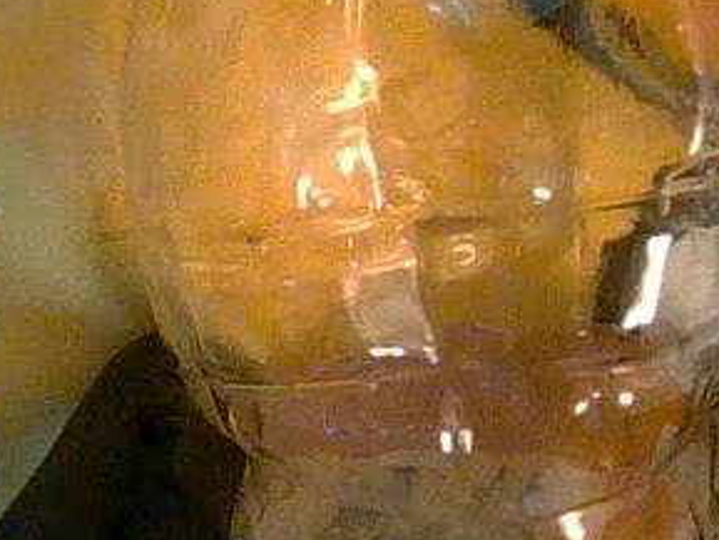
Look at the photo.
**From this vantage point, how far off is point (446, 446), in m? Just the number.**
0.073

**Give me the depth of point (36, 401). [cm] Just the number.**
8.9

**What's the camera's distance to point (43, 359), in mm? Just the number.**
89

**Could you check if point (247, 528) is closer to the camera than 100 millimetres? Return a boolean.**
True

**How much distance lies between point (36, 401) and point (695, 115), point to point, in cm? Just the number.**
6.3

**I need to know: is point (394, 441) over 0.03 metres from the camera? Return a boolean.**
True

